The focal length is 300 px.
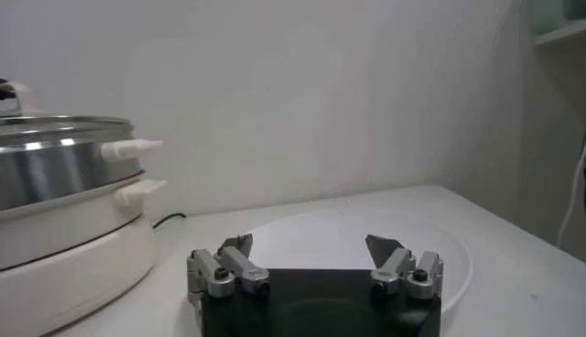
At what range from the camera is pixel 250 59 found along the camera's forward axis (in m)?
0.61

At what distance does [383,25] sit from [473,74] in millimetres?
220

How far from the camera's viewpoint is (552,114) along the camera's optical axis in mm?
646

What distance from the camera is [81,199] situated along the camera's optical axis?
31.9 cm

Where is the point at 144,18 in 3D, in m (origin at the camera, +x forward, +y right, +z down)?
(0.591, -0.303, -0.300)

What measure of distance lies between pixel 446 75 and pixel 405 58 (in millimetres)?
96

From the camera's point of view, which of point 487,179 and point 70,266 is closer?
point 70,266

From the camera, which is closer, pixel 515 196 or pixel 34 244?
pixel 34 244

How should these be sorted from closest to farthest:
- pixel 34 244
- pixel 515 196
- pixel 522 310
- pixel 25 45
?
pixel 522 310 → pixel 34 244 → pixel 25 45 → pixel 515 196

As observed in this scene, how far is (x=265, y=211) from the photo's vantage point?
0.66m

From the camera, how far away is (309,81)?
2.048 feet

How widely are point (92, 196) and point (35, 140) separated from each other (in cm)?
7.6

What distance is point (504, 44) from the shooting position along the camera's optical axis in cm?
61.6

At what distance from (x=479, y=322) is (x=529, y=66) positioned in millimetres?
609

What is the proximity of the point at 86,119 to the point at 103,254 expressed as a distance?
15.6cm

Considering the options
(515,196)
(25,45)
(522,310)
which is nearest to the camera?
(522,310)

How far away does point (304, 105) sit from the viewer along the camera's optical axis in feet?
2.08

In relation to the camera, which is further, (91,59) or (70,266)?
(91,59)

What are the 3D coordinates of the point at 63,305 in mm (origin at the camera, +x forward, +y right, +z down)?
(323, -253, 147)

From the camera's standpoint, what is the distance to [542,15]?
1.962ft

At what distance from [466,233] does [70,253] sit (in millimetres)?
495

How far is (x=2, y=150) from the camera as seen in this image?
27.6cm

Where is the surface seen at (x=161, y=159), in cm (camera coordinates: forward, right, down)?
(66.0, -29.8, -2.2)
